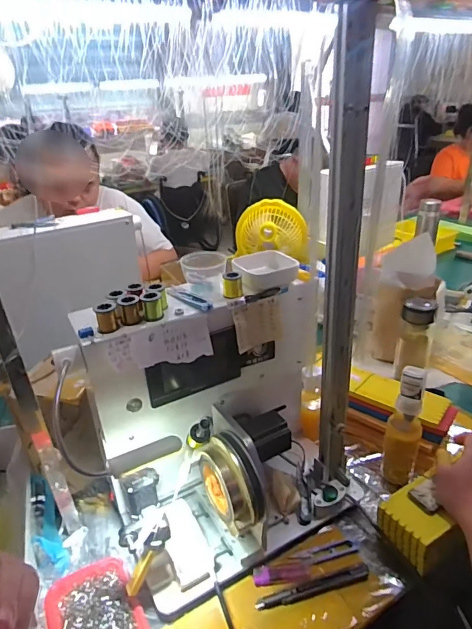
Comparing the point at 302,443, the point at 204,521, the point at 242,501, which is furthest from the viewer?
the point at 302,443

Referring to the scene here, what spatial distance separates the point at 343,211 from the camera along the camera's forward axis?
0.521 meters

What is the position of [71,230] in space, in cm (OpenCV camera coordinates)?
(-38.1, -19.5, 101.2)

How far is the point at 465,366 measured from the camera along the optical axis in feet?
3.487

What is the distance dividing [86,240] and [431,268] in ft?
2.674

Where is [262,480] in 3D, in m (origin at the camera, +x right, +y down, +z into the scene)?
(0.032, 0.202, 0.531)

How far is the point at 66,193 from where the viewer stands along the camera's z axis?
51.38 inches

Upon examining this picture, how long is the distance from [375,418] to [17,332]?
31.85 inches

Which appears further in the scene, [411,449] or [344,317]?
[411,449]

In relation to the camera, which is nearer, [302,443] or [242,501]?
[242,501]

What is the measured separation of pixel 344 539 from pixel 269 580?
0.426 feet

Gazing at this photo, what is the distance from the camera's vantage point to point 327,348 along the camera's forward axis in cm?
61.7

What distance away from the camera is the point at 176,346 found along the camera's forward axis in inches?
22.41

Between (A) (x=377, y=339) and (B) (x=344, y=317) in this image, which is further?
(A) (x=377, y=339)

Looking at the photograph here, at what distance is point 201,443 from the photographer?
1.936ft

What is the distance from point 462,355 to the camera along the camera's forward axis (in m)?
1.099

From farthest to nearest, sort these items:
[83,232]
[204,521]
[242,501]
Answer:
[83,232] → [204,521] → [242,501]

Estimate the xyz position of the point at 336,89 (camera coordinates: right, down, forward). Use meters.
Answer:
(0.110, -0.245, 0.475)

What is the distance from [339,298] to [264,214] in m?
0.969

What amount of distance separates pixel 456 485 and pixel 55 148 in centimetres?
125.5

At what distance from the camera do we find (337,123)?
1.603ft

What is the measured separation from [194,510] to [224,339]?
0.289 metres

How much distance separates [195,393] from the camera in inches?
24.53
